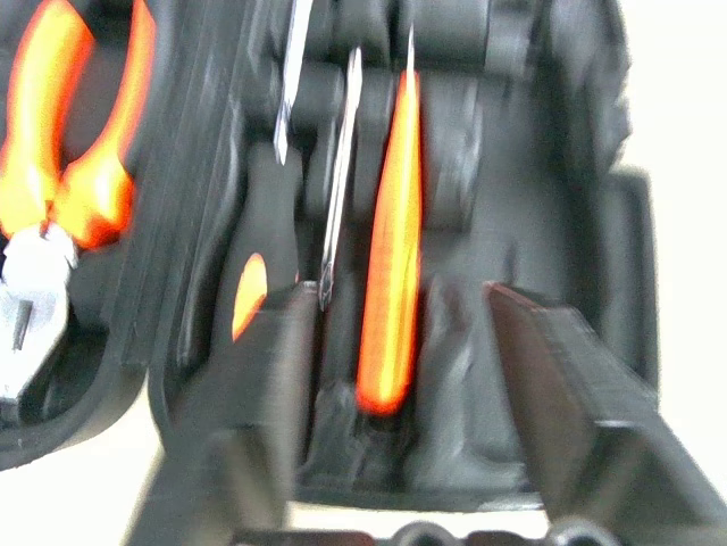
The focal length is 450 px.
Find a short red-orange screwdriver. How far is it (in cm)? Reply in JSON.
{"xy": [392, 284], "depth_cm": 12.8}
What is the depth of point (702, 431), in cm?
14.0
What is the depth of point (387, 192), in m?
0.14
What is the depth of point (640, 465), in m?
0.07
